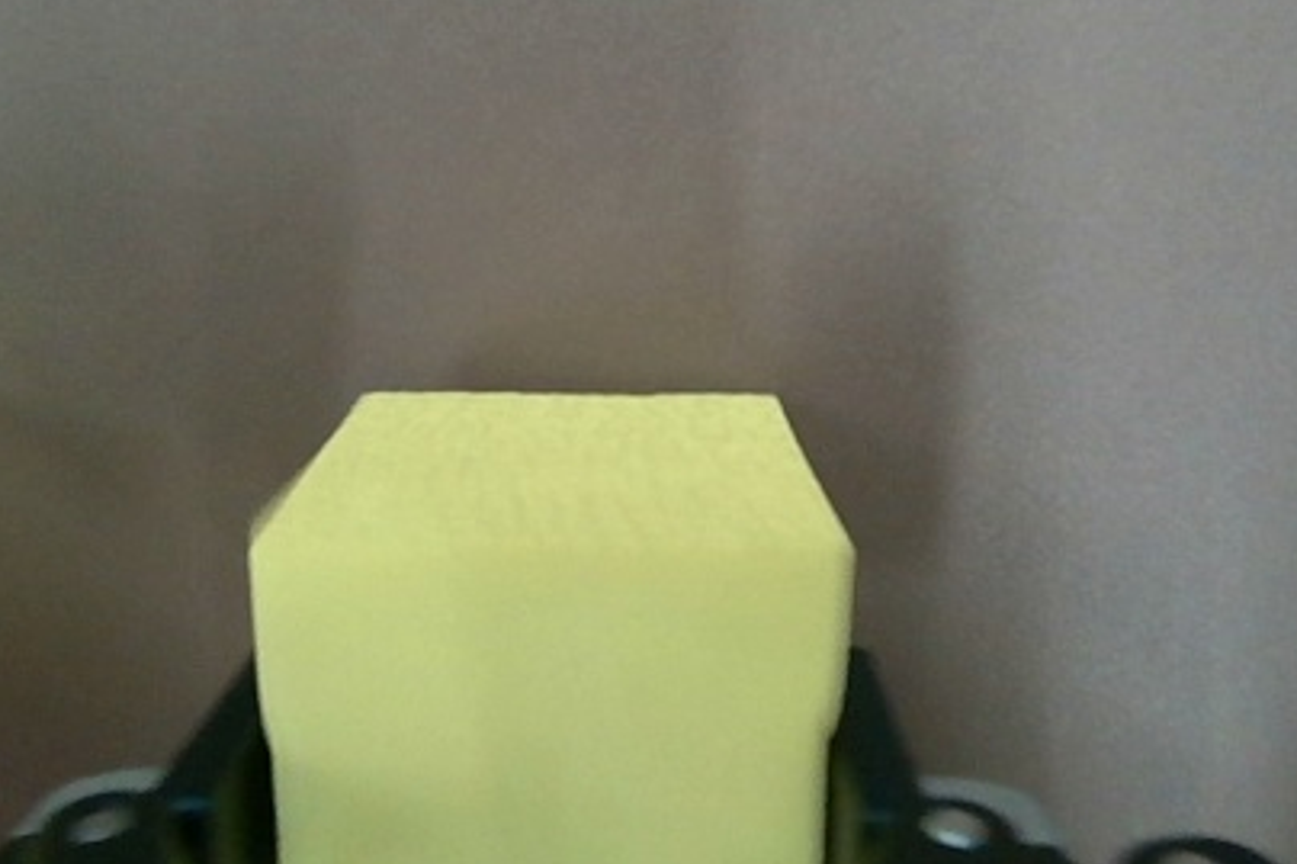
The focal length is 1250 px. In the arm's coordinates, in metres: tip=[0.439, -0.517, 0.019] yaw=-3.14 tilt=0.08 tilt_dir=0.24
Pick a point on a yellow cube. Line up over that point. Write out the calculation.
Yellow cube: at (553, 730)
Where the gripper would land: (561, 747)
Offset right in the image: about 0.005 m
Offset up in the image: about 0.020 m
Image right, in the arm's axes = (cos(yaw), sin(yaw)) = (cos(-3.14), sin(-3.14)) = (-1.000, -0.002)
Image up, in the arm's axes = (-sin(yaw), cos(yaw)) = (0.002, -1.000)
Move = offset right * image right + offset up * image up = 0.005 * (-1.000, -0.002) + 0.020 * (0.002, -1.000) = (-0.005, -0.020) m
Target = tip + move = (0.439, -0.517) + (-0.005, -0.020) = (0.434, -0.537) m
Length of the move = sqrt((-0.005)^2 + (-0.020)^2) = 0.021 m
Lined up already (within 0.02 m)? 0.021 >= 0.02, so no
